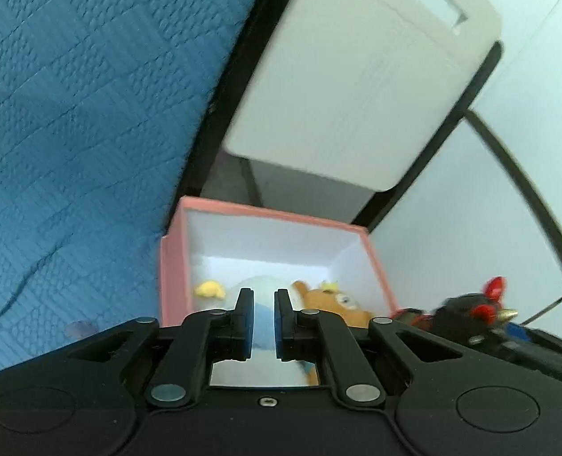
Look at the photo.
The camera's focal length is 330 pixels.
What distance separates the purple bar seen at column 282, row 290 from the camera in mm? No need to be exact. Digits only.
not found
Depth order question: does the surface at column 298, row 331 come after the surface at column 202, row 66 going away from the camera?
nope
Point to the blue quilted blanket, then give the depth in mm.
column 69, row 114, 304 millimetres
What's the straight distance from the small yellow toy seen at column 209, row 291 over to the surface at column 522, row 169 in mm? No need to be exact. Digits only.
504
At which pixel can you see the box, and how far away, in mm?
column 269, row 214, 465 millimetres
